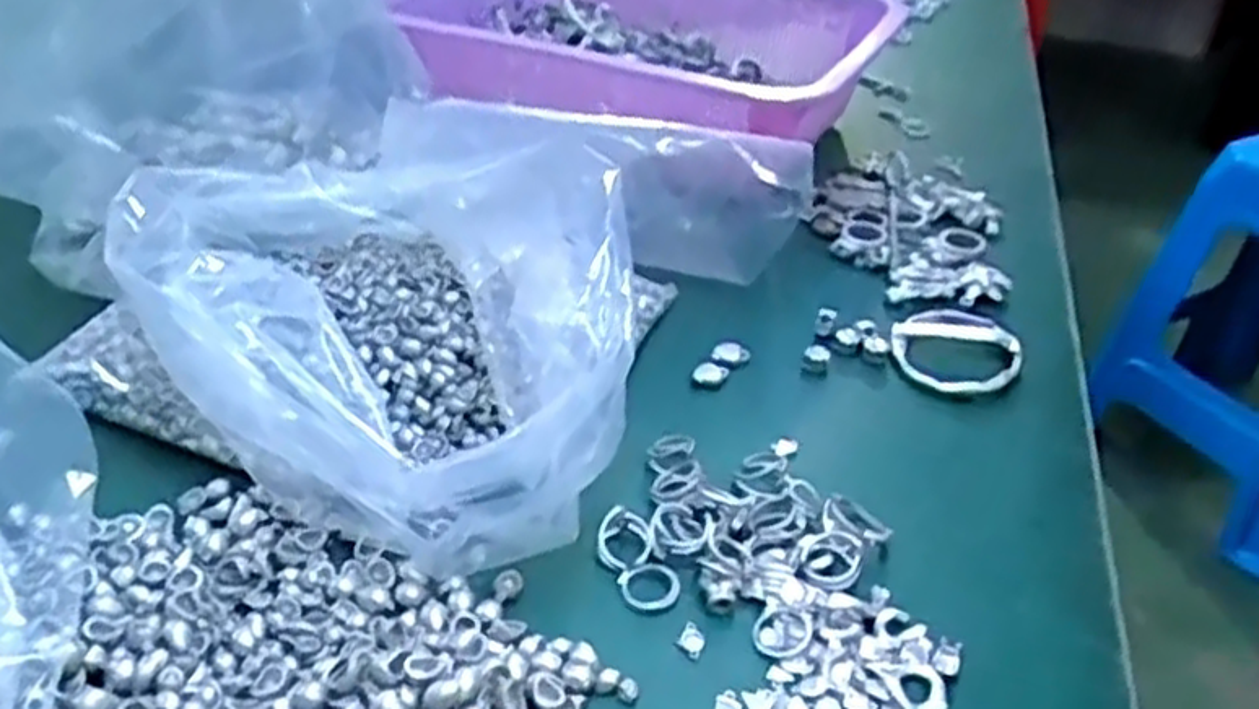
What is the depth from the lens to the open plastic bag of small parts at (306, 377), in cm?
43.5
